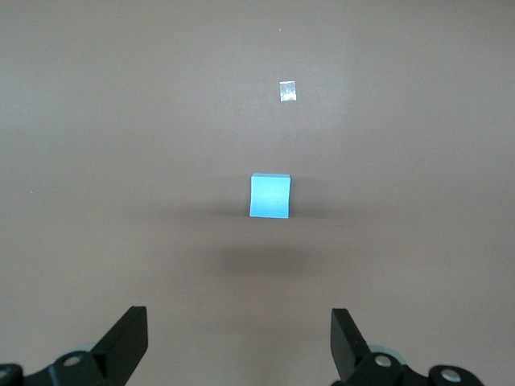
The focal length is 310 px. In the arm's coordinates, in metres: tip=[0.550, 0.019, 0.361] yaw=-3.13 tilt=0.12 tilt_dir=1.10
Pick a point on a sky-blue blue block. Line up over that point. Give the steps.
Sky-blue blue block: at (269, 188)
Going straight down, the gripper lands at: (264, 199)
Offset right in the image ≈ 0.007 m
Offset up in the image ≈ 0.015 m
Image right, in the arm's axes = (cos(yaw), sin(yaw)) = (cos(-3.13), sin(-3.13)) = (-1.000, -0.012)
Image up, in the arm's axes = (-sin(yaw), cos(yaw)) = (0.012, -1.000)
Move = offset right × image right + offset up × image up = 0.007 × (-1.000, -0.012) + 0.015 × (0.012, -1.000) = (-0.007, -0.015) m
New position = tip + move = (0.550, 0.019) + (-0.007, -0.015) = (0.543, 0.004) m
Length of the move = √((-0.007)² + (-0.015)²) = 0.017 m
Lined up to begin with (within 0.02 m)? 0.017 < 0.02, so yes
